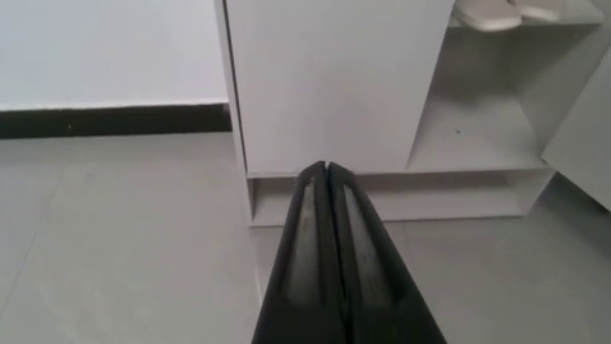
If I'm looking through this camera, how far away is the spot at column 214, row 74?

74.2 cm.

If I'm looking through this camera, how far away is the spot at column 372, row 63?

46.5 cm.

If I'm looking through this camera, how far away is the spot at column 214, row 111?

78.9 cm.

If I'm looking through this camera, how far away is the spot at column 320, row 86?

48.1 cm.

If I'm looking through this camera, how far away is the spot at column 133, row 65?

71.7 cm.

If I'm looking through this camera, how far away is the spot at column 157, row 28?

67.5 cm.

